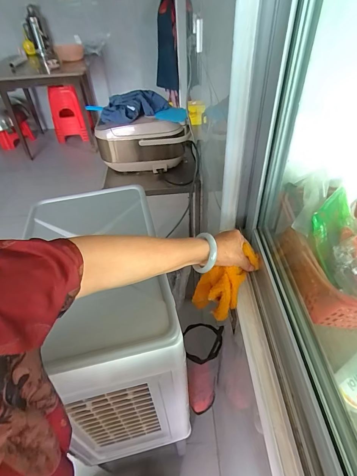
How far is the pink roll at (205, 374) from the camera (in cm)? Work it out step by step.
Endpoints: (203, 323), (198, 415)
Actual size ≈ 25.5 cm
Apparent size = sqrt((203 - 198)^2 + (415 - 323)^2) = 92 px
Focal length ≈ 290 px
Depth = focal length * actual size / apparent size = 290 * 25.5 / 92 = 80.4 cm
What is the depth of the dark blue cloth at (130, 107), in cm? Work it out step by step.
Endpoints: (99, 117), (168, 101)
Actual size ≈ 27.0 cm
Apparent size = sqrt((168 - 99)^2 + (117 - 101)^2) = 71 px
Depth = focal length * actual size / apparent size = 290 * 27.0 / 71 = 110.3 cm
